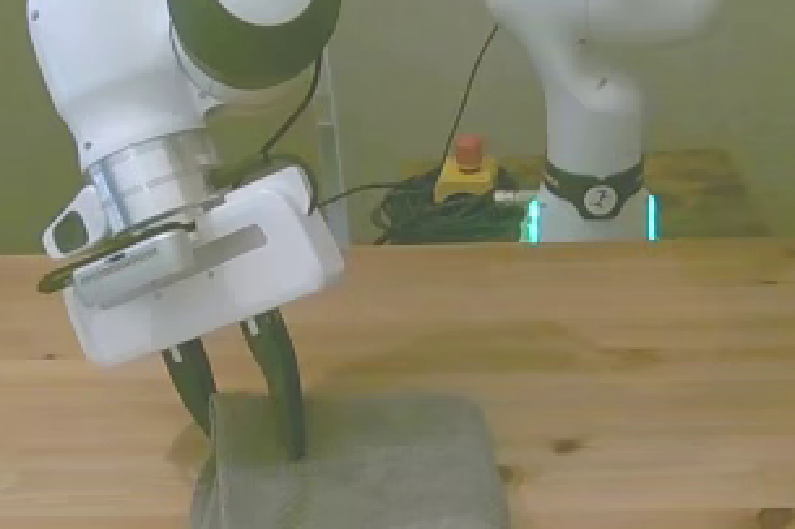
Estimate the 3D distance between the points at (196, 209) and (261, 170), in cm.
5.0
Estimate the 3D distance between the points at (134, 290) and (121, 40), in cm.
16.2
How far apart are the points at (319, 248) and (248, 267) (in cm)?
4.8
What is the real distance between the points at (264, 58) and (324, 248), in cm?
12.5
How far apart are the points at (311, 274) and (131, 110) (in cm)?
15.2
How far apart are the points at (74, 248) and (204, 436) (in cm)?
15.2
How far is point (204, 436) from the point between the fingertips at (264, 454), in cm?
4.3
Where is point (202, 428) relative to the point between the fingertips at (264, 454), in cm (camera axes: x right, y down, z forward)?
-4.3, -1.8, 0.0
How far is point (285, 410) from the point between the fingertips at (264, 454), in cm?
4.6
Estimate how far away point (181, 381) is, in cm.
69.7
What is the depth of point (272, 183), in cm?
63.9
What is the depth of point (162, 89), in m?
0.65
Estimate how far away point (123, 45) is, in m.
0.63
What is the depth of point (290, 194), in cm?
64.2
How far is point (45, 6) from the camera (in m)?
0.63
